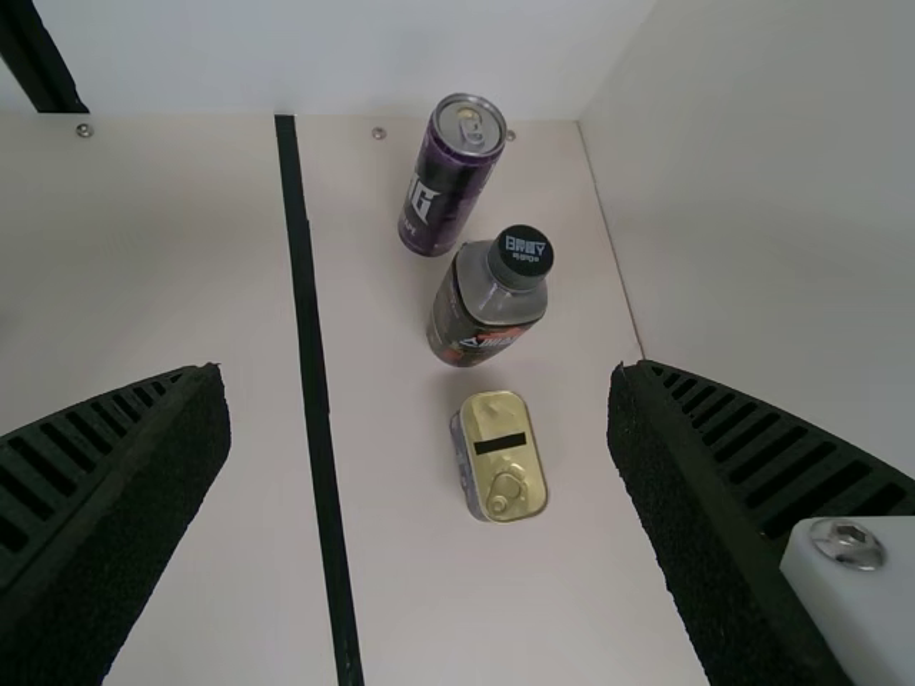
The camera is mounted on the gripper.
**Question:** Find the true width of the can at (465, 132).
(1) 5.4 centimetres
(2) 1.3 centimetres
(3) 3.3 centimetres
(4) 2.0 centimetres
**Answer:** 1

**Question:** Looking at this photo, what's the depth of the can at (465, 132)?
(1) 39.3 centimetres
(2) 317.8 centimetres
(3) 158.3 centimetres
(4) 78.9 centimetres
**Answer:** 1

